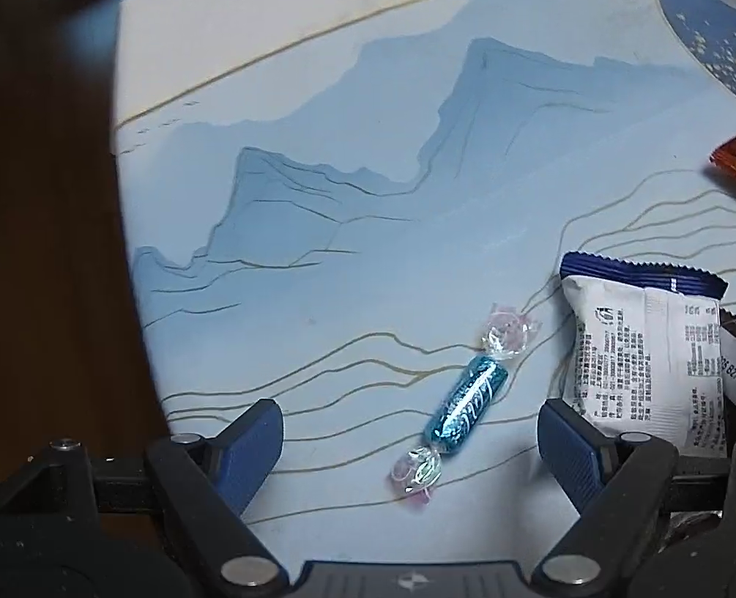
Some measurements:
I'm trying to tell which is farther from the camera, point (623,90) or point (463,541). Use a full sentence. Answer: Of point (623,90) and point (463,541), the one sitting further away is point (623,90).
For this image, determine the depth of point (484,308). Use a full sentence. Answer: Along the camera's viewing axis, point (484,308) is 19.6 cm out.
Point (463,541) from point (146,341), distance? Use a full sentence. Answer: Between point (463,541) and point (146,341), the distance is 14.0 cm.
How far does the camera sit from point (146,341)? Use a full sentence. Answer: In camera coordinates, point (146,341) has a depth of 20.7 cm.
